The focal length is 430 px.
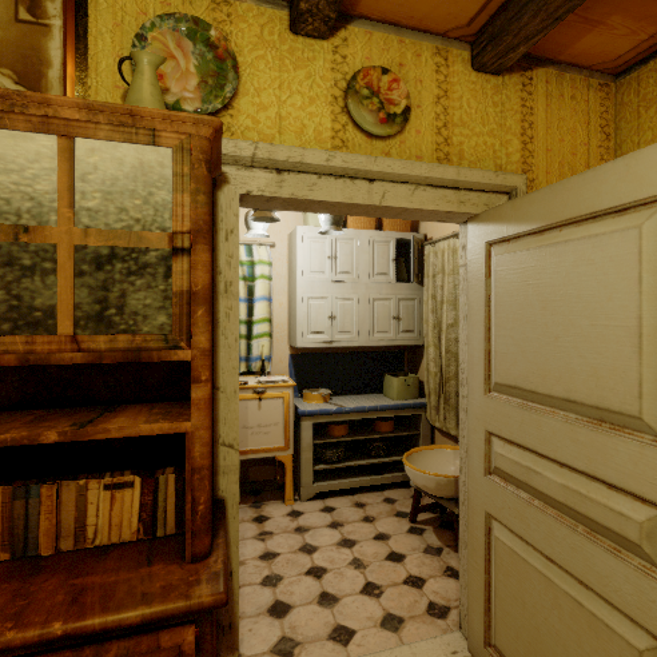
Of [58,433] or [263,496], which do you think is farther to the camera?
[263,496]

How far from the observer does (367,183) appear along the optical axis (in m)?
1.78

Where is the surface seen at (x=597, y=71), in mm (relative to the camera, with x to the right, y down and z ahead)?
(1408, -1346, 2096)

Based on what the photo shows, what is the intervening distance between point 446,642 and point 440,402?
1974 millimetres

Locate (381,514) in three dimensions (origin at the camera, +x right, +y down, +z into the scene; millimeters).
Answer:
(448, 1534, 3565)

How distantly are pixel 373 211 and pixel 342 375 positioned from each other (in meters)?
2.83

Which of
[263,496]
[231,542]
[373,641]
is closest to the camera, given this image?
[231,542]

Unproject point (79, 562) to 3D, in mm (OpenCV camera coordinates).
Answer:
(-692, 654, 1273)

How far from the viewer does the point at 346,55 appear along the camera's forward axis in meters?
1.78

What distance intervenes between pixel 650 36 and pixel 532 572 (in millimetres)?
2381

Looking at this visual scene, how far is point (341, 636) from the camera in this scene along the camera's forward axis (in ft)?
7.39

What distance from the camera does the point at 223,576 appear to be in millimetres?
1185

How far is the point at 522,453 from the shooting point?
1.68m

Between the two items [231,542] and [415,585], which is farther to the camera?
[415,585]

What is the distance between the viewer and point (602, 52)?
1942mm

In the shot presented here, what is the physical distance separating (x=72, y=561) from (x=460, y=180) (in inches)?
76.2

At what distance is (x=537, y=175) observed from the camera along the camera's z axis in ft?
6.65

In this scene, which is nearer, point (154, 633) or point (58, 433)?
point (154, 633)

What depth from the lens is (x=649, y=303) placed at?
114 centimetres

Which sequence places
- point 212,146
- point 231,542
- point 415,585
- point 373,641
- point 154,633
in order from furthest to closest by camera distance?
point 415,585 > point 373,641 > point 231,542 > point 212,146 > point 154,633

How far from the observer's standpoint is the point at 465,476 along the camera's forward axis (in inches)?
83.6

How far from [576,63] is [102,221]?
7.55 feet

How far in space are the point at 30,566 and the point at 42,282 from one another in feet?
2.59
